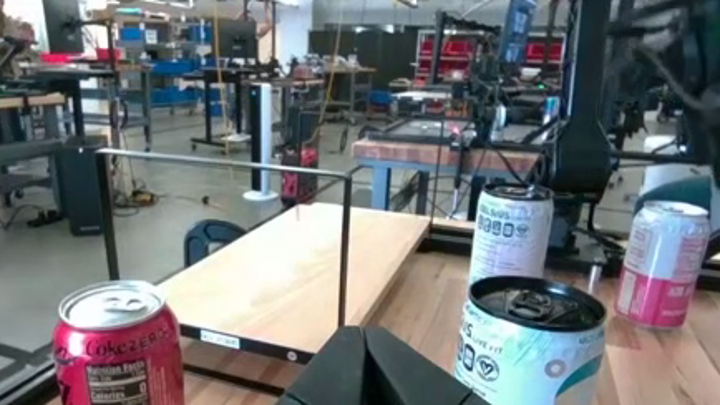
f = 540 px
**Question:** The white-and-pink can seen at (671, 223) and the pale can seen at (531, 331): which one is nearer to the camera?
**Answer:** The pale can

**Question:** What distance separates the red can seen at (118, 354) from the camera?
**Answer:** ~10.4 in

